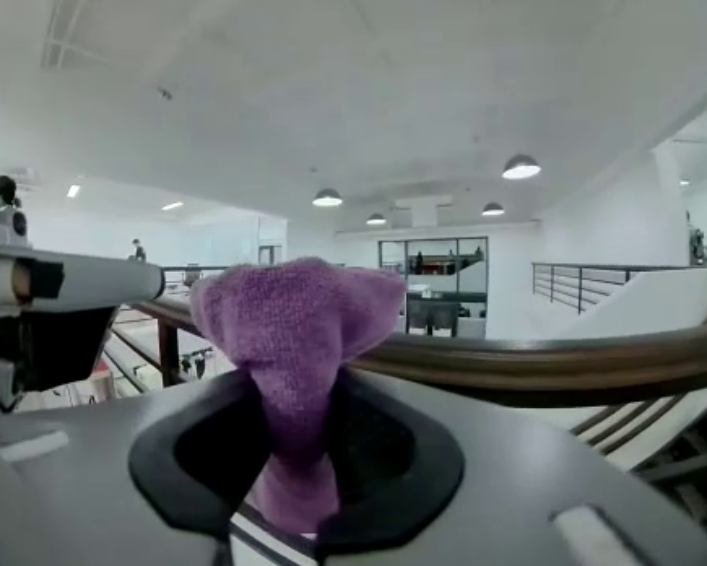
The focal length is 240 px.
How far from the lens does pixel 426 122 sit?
11.474ft

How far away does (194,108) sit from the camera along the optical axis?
7.910ft

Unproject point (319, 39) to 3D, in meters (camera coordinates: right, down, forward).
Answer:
(-0.248, -2.628, 1.881)

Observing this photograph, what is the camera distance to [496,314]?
21.574ft

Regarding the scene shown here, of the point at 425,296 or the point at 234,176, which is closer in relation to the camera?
the point at 234,176

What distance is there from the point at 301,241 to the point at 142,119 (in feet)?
14.842

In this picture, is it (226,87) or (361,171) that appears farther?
(361,171)

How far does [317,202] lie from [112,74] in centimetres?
339.7

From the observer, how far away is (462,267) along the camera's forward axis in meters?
7.064

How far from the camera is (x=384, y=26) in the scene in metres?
1.773

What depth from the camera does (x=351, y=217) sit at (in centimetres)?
764.9

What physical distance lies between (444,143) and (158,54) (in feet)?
15.231

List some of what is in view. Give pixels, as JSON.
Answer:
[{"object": "cloth", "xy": [298, 327]}, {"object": "handrail", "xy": [590, 363]}]

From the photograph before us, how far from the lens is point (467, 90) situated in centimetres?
269.3

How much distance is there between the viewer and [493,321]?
6626mm

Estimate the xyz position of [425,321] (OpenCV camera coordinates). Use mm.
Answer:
(2191, 1181, 7599)

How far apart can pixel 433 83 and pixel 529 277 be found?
553.0 cm

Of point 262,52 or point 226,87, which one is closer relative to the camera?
point 262,52
